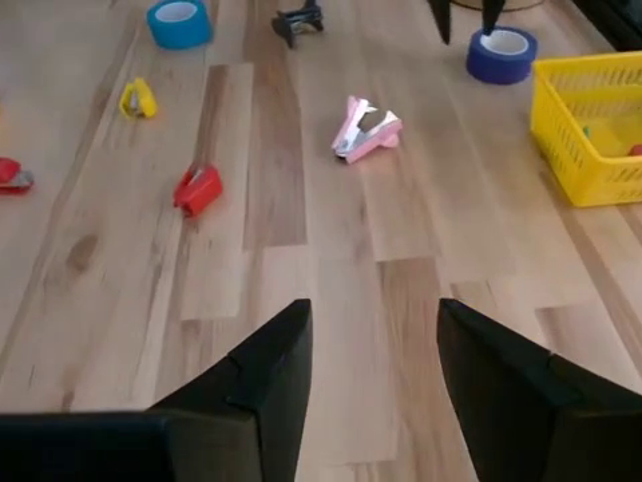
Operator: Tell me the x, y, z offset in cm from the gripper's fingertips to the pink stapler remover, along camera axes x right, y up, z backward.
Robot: (0.3, 9.7, -23.1)
